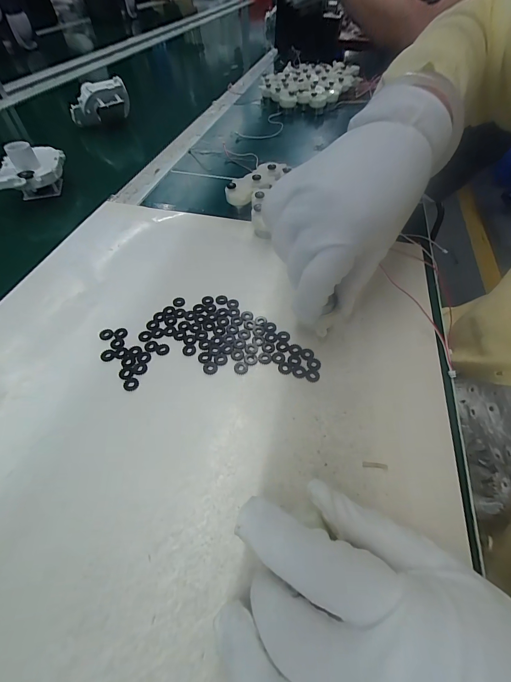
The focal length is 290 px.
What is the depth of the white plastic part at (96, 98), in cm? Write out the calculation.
Opposite edges: (69, 109), (129, 97)
True size ≈ 10.5 cm
Size in the image = √((129 − 69)² + (109 − 97)²) = 61 px
Depth = focal length × true size ÷ size in the image = 290 × 10.5 ÷ 61 = 49.9 cm
